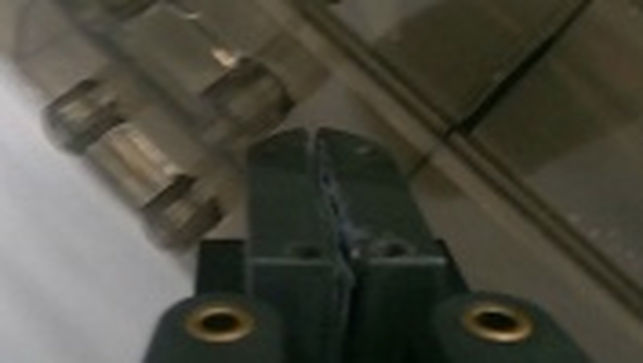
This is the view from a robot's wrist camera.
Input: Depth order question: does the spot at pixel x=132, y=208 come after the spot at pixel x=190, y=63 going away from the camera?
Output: Yes.
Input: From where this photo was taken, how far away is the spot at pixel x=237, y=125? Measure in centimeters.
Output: 10.5 centimeters.
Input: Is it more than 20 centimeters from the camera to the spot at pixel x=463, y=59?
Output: No.
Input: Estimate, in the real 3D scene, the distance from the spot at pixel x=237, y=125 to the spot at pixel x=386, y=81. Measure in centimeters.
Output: 2.1 centimeters.
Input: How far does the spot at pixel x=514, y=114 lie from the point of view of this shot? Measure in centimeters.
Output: 9.0 centimeters.
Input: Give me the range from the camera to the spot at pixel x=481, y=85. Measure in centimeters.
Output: 9.0 centimeters.
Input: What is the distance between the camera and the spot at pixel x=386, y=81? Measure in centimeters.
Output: 9.7 centimeters.
